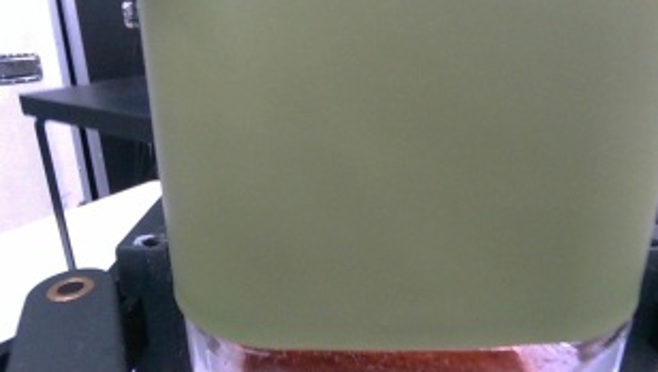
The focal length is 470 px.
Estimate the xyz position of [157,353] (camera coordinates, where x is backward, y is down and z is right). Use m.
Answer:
(-0.086, 0.031, -0.031)

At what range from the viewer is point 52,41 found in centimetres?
174.8

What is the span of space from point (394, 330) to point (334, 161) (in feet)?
0.080

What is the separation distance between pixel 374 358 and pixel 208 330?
2.3cm

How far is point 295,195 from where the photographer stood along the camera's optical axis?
5.6 centimetres

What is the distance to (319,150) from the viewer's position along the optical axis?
0.176 feet

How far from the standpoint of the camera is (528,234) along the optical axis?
5.7 centimetres

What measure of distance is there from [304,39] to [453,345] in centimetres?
4.3

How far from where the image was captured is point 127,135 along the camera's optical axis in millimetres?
269

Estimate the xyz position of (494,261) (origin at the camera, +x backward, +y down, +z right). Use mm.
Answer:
(-58, 9, 21)

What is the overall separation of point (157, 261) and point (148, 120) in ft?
0.642

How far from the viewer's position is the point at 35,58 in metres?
1.711

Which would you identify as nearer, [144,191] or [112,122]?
[112,122]

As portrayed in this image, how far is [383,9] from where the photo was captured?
4.8 cm

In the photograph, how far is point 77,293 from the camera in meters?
0.073

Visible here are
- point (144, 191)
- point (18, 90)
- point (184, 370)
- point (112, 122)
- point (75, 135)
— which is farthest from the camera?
point (75, 135)

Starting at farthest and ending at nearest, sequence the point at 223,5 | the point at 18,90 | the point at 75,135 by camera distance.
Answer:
the point at 75,135 → the point at 18,90 → the point at 223,5

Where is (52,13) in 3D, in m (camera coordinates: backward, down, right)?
(-1.730, -0.653, -1.049)

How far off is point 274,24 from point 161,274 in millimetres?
52

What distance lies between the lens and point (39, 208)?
6.044 ft

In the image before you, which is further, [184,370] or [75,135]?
[75,135]

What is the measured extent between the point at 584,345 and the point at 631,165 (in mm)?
25

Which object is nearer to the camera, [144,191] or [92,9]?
[144,191]
